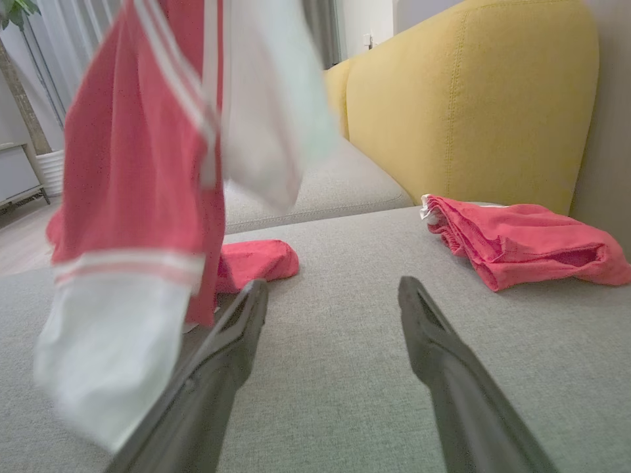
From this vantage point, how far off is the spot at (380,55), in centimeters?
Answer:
about 98.1 centimeters
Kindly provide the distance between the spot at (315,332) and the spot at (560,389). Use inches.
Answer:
about 6.7 inches
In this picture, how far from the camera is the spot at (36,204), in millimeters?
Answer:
about 2703 millimeters
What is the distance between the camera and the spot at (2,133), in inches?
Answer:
about 106.2 inches
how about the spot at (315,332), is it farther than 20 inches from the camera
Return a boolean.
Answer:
false
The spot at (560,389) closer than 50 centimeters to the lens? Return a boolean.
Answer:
true
